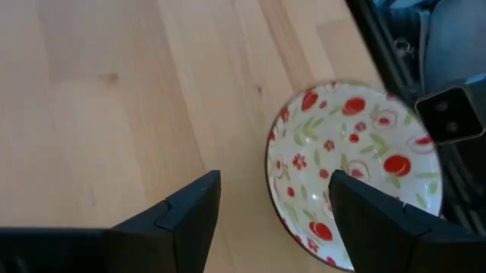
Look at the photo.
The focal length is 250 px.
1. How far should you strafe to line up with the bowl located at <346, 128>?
For the bowl located at <346, 128>: 6.9 centimetres right.
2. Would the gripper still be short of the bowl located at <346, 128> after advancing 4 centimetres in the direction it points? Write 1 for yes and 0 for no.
1
